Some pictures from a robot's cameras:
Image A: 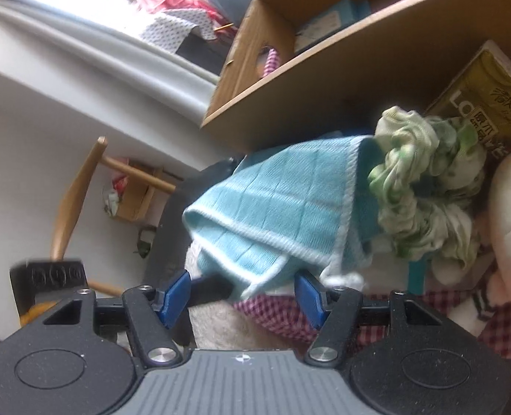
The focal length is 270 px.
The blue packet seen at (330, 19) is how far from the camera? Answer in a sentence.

The camera sees the blue packet seen at (330, 19) at a depth of 12.4 inches.

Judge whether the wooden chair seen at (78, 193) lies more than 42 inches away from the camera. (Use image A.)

no

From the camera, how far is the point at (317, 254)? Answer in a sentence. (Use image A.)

The point at (317, 254) is at a depth of 5.2 inches.

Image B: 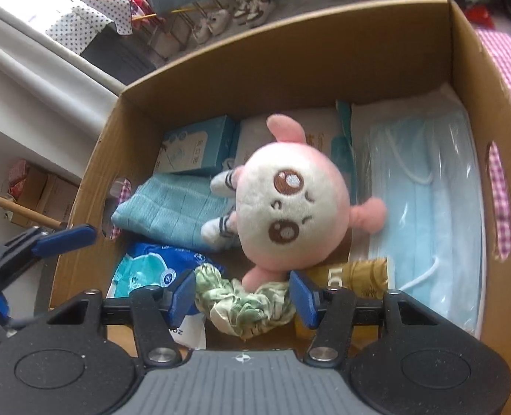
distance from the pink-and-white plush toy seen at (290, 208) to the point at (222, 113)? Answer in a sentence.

A string stretched from the pink-and-white plush toy seen at (290, 208) to the point at (222, 113) would measure 7.2 inches.

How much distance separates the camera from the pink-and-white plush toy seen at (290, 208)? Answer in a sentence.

The camera sees the pink-and-white plush toy seen at (290, 208) at a depth of 6.8 inches.

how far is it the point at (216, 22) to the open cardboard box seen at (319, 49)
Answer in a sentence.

The real-world distance between the point at (216, 22) and the open cardboard box seen at (319, 49) is approximately 61.5 inches.

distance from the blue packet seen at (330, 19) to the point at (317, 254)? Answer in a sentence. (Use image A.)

The estimated distance from the point at (317, 254) to the blue packet seen at (330, 19) is 13.8 inches.

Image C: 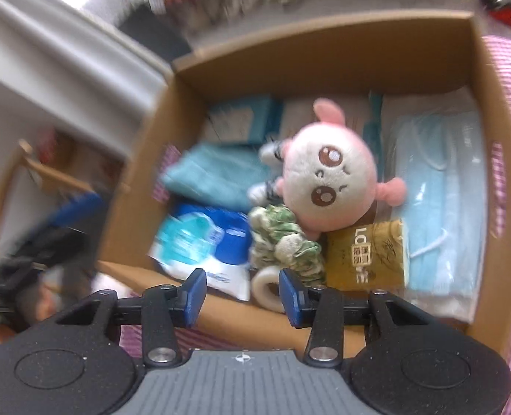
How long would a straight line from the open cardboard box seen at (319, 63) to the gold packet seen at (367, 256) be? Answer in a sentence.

The 3D distance between the open cardboard box seen at (319, 63) and the gold packet seen at (367, 256) comes to 8.0 inches.

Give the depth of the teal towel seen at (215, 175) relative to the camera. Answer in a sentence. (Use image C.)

The photo places the teal towel seen at (215, 175) at a depth of 13.5 inches.

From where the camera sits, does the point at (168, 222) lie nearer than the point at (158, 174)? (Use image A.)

yes

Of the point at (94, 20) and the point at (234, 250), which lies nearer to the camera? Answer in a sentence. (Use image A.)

Depth-wise, of the point at (94, 20) and the point at (234, 250), the nearer is the point at (234, 250).

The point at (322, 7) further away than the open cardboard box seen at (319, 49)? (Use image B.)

yes

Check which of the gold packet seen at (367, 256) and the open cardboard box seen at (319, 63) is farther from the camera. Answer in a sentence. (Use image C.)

As for the gold packet seen at (367, 256) and the open cardboard box seen at (319, 63), the farther away is the open cardboard box.

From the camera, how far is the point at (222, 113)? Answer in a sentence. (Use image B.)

The camera sees the point at (222, 113) at a depth of 12.1 inches.

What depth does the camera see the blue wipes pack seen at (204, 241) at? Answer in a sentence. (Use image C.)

The estimated depth of the blue wipes pack seen at (204, 241) from the camera is 12.0 inches.

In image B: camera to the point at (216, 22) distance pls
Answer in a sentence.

The point at (216, 22) sits 54.7 inches from the camera.

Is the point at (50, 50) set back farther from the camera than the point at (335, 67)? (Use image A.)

yes

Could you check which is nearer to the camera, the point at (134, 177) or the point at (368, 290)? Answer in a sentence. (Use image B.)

Of the point at (134, 177) and the point at (368, 290), the shallower in depth is the point at (368, 290).

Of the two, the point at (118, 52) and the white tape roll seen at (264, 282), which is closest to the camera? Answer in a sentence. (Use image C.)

Of the point at (118, 52) and the white tape roll seen at (264, 282), the shallower in depth is the white tape roll seen at (264, 282).

